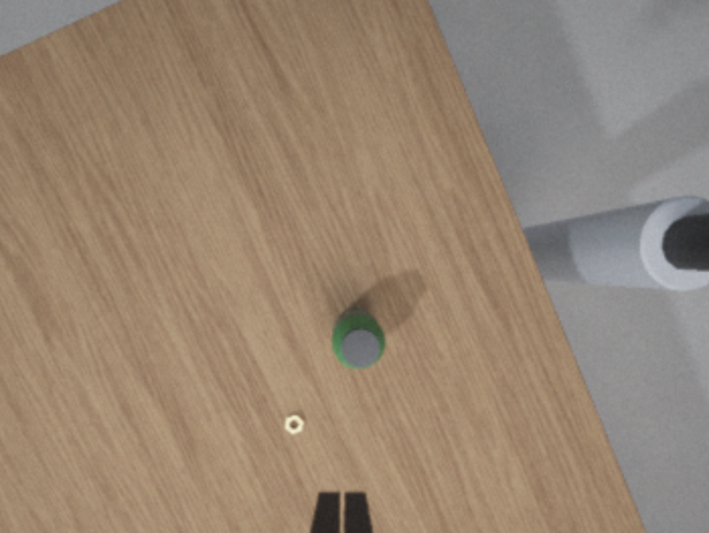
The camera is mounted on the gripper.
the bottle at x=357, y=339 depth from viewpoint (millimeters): 370
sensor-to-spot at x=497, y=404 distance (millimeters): 475
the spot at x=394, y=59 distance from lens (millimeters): 471
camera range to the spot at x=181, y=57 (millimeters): 464
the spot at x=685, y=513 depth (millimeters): 1185
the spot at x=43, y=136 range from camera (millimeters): 459
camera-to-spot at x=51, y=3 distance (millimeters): 1127
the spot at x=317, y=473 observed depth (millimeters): 468
